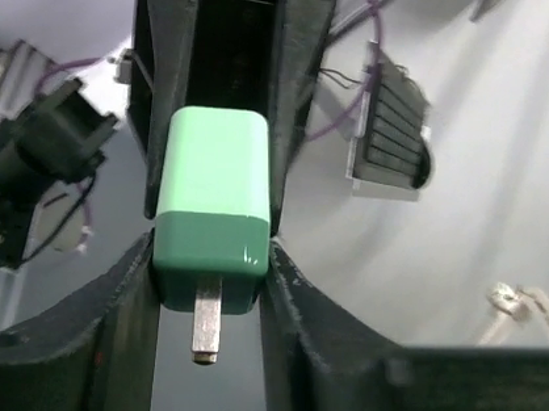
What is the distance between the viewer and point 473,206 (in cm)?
116.1

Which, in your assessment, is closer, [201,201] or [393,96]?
[201,201]

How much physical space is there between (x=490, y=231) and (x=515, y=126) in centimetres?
28.0

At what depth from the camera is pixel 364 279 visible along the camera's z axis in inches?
50.17

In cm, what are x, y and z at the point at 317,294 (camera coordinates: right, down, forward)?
(0.8, 1.7, 10.3)

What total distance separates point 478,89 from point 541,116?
15.7 cm

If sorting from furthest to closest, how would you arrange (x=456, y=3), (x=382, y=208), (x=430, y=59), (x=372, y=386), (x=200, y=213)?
1. (x=382, y=208)
2. (x=430, y=59)
3. (x=456, y=3)
4. (x=200, y=213)
5. (x=372, y=386)

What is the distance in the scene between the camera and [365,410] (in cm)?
4.2

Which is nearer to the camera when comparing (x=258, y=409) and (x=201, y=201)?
(x=201, y=201)

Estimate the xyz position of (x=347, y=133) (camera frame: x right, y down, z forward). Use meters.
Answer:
(0.117, -0.118, 0.847)

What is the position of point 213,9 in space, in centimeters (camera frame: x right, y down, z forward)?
(-1.9, -6.2, 15.9)

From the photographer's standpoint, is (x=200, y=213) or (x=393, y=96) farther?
(x=393, y=96)

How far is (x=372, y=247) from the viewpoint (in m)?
1.210

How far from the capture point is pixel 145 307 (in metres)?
0.109

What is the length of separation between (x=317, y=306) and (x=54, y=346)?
0.046m

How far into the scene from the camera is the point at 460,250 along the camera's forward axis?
124.5cm

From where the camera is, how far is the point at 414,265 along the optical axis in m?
1.263

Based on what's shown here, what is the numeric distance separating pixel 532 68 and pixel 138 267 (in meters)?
1.020

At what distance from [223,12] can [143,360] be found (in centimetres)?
10.8

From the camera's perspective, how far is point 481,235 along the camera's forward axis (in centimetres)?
121.9

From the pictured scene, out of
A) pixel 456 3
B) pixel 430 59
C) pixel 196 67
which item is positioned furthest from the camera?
pixel 430 59

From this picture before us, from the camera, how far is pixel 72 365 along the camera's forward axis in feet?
0.206

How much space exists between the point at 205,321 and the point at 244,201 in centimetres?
3.0
